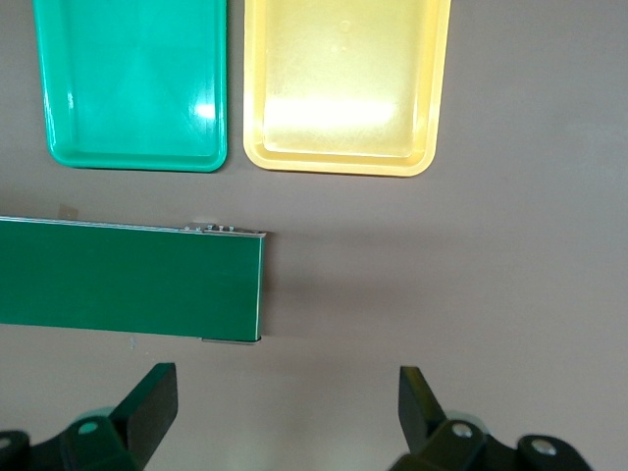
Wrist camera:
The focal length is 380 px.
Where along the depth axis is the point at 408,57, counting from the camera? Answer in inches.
That's 20.5 inches.
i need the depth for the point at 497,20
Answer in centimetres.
Close to 51.1 centimetres.
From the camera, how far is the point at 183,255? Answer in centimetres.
It's roughly 51.1 centimetres from the lens.
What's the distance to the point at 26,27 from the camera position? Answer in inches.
20.5 inches from the camera.
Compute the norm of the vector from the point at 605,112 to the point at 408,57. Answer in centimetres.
Close to 29.1 centimetres.
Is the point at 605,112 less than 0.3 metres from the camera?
No
